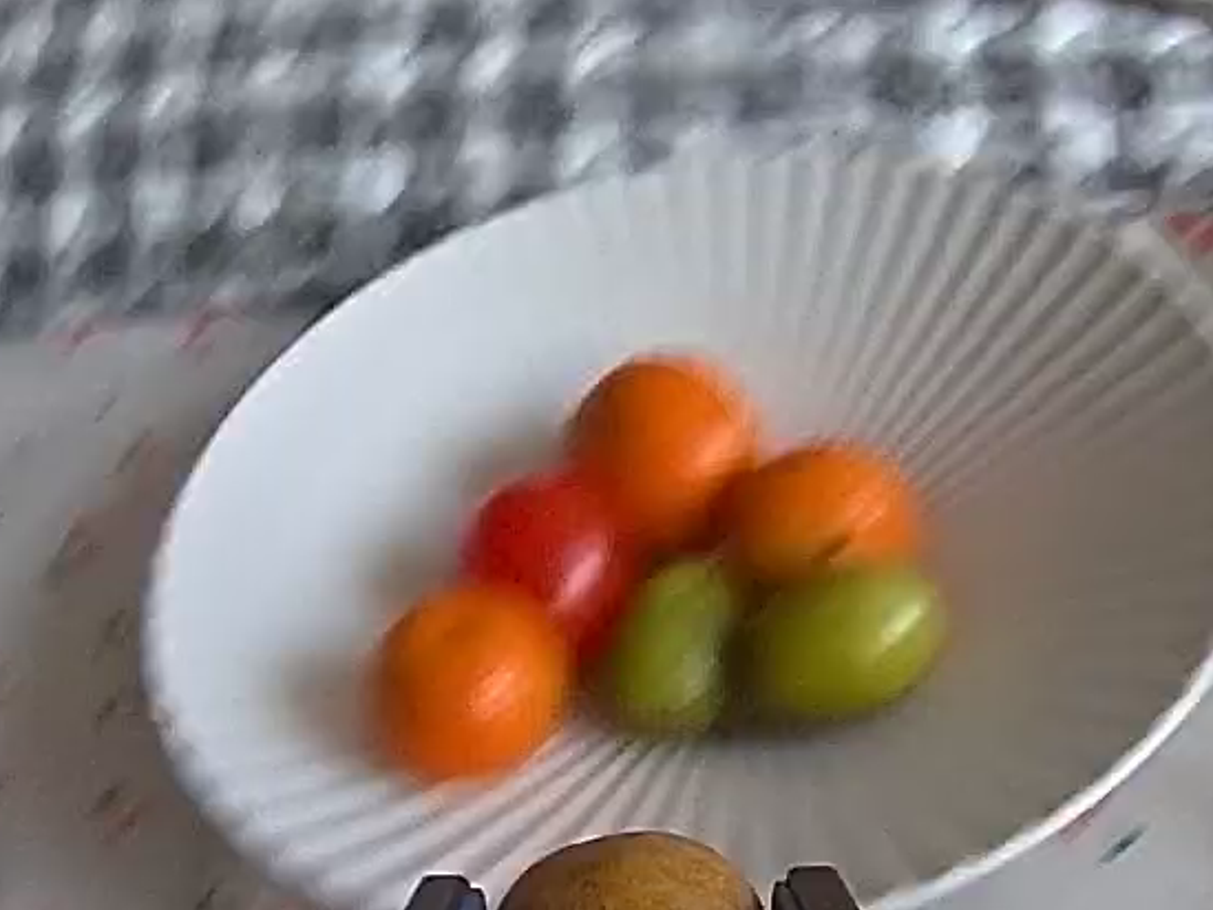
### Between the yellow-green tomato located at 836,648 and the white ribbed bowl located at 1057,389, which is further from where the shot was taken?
The white ribbed bowl.

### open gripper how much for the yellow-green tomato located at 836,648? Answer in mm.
26 mm.

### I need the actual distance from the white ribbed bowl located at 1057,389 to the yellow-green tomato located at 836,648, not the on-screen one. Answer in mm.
83 mm.

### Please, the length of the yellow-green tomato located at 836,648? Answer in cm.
3.7 cm.

